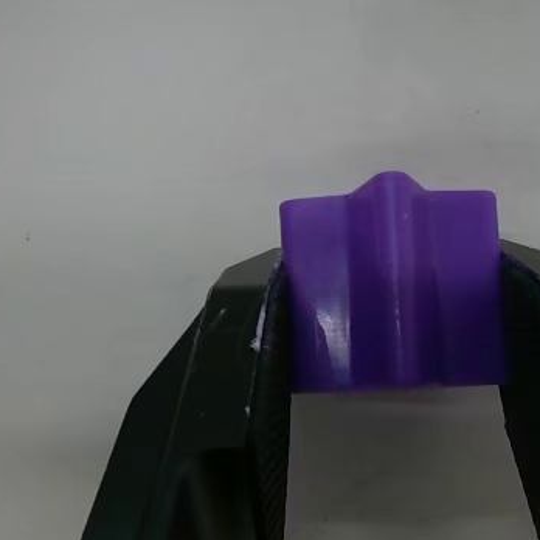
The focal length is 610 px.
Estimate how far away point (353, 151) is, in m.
0.11
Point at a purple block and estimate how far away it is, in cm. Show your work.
Location: (390, 261)
Endpoints: (387, 172), (397, 386)
Size in pixels = sqrt((397 - 387)^2 + (386 - 172)^2) = 214 px
Physical size: about 2.9 cm
Depth = focal length * physical size / size in pixels = 610 * 2.9 / 214 = 8.3 cm
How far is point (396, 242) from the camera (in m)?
0.08
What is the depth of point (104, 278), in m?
0.11
